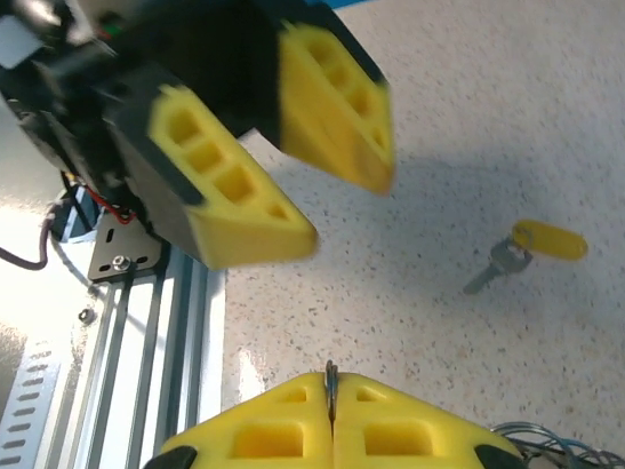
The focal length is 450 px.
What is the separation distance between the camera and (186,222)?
0.133m

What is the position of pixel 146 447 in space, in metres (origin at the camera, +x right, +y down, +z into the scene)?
(-0.109, 0.141, 0.298)

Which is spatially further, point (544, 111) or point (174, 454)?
point (544, 111)

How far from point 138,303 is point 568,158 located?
1.187 ft

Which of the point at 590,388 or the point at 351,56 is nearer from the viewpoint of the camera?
the point at 351,56

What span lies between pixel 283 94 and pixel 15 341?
1.128 feet

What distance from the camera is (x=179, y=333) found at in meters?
0.346

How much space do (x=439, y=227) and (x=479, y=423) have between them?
14.1 cm

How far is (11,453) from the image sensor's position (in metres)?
0.320

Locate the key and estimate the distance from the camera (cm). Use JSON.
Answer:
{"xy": [522, 252], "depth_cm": 30.6}

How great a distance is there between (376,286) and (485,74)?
244 millimetres

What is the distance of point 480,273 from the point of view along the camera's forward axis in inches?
12.05

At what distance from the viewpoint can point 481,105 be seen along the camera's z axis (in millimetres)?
396

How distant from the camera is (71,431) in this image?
316 mm

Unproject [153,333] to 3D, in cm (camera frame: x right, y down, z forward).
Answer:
(-12.2, 7.6, 34.8)

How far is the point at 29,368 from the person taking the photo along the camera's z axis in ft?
1.171

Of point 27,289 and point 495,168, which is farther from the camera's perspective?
point 27,289

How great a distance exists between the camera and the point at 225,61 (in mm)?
170
